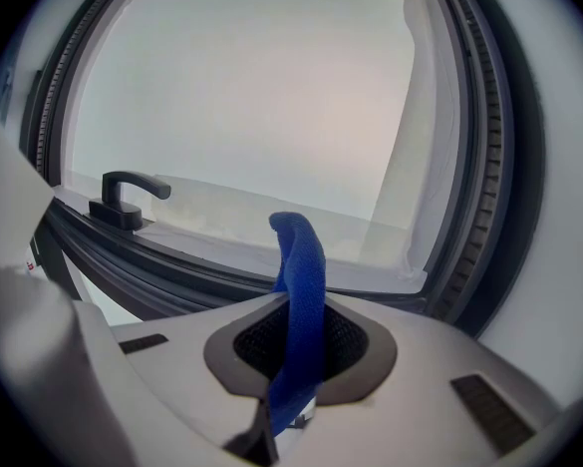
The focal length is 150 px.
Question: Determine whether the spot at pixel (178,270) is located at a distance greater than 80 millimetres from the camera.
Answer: yep

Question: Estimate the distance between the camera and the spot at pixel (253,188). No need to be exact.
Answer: 140 millimetres

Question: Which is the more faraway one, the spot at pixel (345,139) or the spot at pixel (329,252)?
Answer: the spot at pixel (329,252)

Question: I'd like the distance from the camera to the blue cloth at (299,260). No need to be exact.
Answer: 92 millimetres

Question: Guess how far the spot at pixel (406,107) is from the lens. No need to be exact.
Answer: 95 millimetres

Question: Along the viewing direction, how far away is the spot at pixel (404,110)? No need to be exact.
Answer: 97 millimetres

